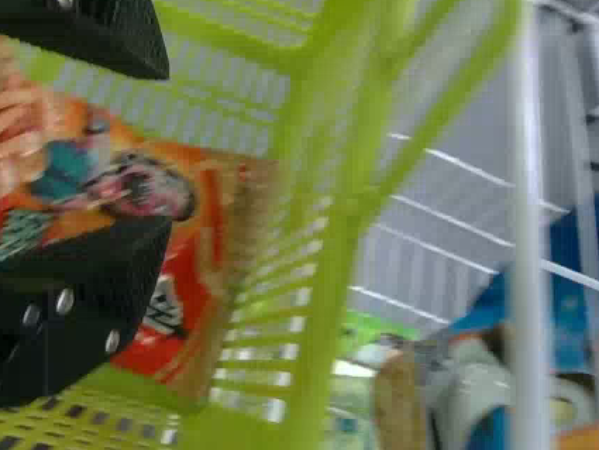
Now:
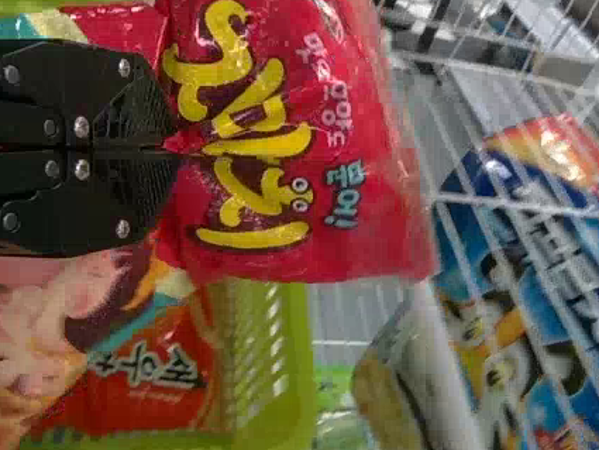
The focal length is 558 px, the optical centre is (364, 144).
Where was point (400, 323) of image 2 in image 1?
[454, 352]
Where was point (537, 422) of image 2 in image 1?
out of view
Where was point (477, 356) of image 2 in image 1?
hidden
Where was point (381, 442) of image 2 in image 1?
out of view
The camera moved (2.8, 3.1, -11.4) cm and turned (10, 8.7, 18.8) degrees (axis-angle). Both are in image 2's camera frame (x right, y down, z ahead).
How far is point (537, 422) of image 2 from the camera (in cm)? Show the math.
Same point in image 1: out of view, so can't triangulate
Estimated depth ≈ 34.9 cm
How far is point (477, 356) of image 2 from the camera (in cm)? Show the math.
Same point in image 1: hidden, so can't triangulate
Estimated depth ≈ 40.1 cm
